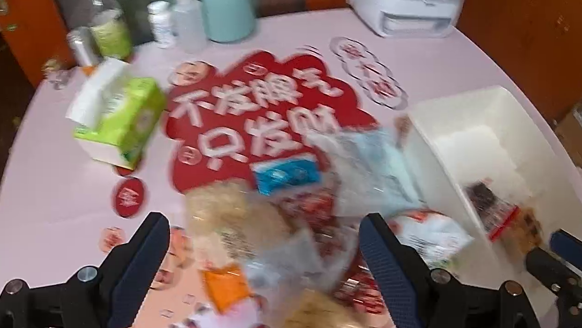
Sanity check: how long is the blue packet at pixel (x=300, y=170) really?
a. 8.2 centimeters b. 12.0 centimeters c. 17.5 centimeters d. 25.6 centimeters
a.

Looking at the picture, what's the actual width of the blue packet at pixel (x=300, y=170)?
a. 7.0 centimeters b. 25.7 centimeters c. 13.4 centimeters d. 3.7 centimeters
d.

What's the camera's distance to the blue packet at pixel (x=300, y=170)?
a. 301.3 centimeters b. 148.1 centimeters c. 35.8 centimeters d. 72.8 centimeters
c.

